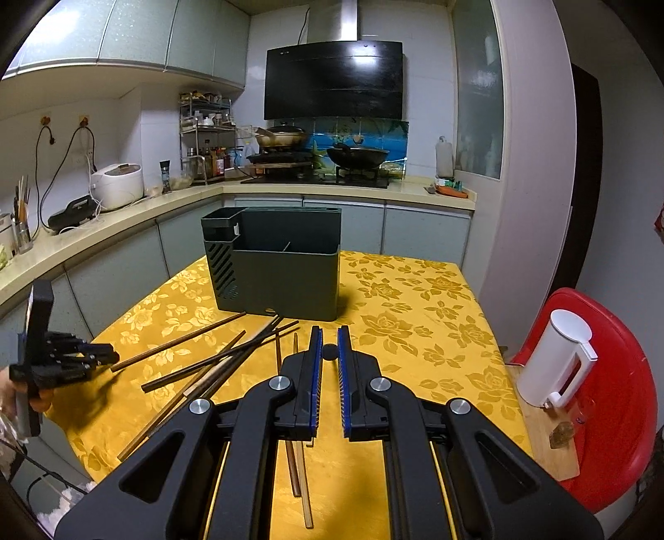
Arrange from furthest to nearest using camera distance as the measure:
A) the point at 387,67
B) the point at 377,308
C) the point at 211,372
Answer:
the point at 387,67 > the point at 377,308 > the point at 211,372

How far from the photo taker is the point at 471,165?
102.4 centimetres

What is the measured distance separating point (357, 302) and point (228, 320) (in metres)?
0.226

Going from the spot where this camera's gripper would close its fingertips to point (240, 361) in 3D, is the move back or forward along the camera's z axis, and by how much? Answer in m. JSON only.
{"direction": "forward", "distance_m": 0.181}

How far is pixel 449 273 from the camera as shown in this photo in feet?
1.847

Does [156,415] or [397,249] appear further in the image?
[397,249]

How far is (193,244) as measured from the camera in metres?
1.049

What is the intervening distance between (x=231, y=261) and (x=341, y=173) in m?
1.114

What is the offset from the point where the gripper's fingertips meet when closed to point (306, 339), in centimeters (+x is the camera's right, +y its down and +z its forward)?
(-3.4, 6.0, 23.2)

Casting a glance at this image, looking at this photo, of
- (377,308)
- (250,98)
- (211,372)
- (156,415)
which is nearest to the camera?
(156,415)

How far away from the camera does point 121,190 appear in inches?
32.53

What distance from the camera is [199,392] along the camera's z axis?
0.254m

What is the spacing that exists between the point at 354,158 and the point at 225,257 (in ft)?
3.163

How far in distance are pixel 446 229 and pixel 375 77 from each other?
96.0 centimetres

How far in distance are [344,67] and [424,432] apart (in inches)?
64.69

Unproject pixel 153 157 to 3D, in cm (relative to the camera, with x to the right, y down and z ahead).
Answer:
(-96.0, -62.7, 104.3)

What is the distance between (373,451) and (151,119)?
1.606 metres

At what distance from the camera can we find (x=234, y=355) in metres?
0.315

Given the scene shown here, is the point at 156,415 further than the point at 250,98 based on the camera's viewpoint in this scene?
No

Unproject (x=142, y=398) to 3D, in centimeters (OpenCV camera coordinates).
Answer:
(-23.5, 15.9, 22.8)

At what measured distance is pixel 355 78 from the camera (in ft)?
3.791

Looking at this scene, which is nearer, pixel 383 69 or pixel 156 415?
pixel 156 415

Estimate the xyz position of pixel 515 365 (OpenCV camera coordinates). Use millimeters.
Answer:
(566, 281, 589)

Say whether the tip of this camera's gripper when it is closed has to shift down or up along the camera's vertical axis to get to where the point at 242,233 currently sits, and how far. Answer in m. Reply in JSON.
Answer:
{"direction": "up", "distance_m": 0.099}

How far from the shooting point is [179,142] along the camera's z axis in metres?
1.200

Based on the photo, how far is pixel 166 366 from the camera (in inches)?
11.24

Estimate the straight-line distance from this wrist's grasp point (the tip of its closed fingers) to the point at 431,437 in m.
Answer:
0.074
